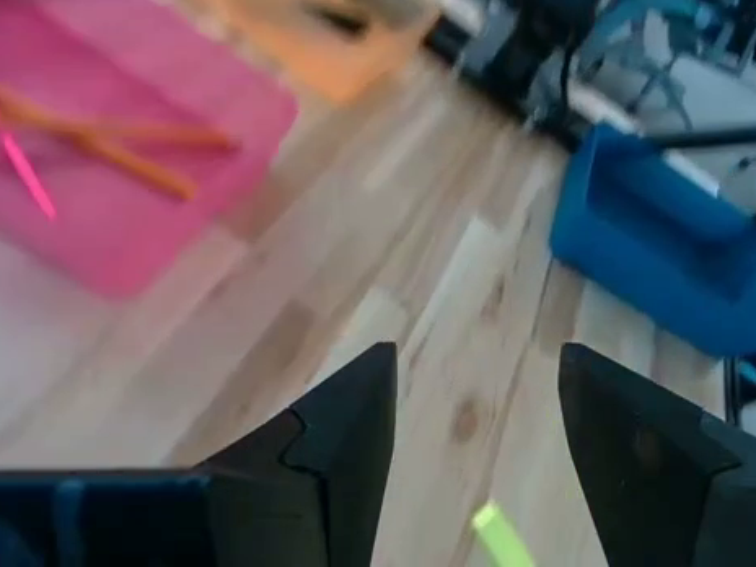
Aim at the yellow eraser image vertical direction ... Down
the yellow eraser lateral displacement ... 2.4cm right
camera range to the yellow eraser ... 34.5cm
